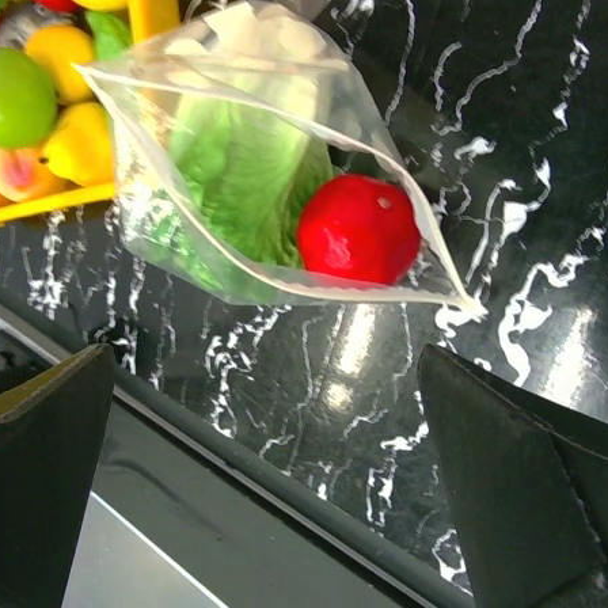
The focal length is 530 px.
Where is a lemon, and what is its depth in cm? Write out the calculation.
Location: (56, 48)
Opposite edges: (50, 74), (92, 44)
Span in pixels = sqrt((92 - 50)^2 + (74 - 44)^2) = 52 px
Physical span ≈ 4.4 cm
Distance = focal length * physical span / span in pixels = 530 * 4.4 / 52 = 44.8 cm
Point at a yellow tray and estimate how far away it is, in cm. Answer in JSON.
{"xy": [152, 10], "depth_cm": 40.3}
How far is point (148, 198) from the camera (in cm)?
31.3
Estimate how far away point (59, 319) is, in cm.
59.6
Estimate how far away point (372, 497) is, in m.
0.402
